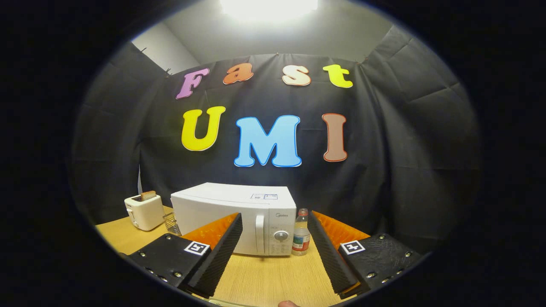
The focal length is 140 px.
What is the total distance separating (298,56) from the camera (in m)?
0.75

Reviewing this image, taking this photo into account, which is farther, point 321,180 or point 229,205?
point 321,180

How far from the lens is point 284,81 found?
0.73 metres

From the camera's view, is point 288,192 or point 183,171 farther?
point 183,171

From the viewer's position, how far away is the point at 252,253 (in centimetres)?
34.4

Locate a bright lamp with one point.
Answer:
[268,6]

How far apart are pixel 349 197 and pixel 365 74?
0.96m

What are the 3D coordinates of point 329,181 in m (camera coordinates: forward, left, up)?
(0.684, -0.276, -0.134)

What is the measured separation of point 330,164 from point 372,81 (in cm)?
73.7

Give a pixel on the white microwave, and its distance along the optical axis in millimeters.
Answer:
[245,200], 377 millimeters

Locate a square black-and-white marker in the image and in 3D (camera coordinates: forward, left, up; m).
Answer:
(196, 247), at (0.061, 0.053, -0.067)

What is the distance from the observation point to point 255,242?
13.25 inches

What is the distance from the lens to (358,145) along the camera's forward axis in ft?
2.21

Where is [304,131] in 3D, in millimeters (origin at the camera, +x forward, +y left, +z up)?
(694, -142, 159)

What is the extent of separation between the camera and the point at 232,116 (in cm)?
72.8

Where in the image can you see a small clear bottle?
(301, 233)

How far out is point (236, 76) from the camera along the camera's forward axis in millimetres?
762

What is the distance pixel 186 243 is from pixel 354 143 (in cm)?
80.5

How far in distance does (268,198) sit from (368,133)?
667mm

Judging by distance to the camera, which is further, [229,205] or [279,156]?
[279,156]

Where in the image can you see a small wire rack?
(170, 222)

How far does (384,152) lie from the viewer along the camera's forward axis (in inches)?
23.28

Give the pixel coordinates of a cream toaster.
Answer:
(144, 212)
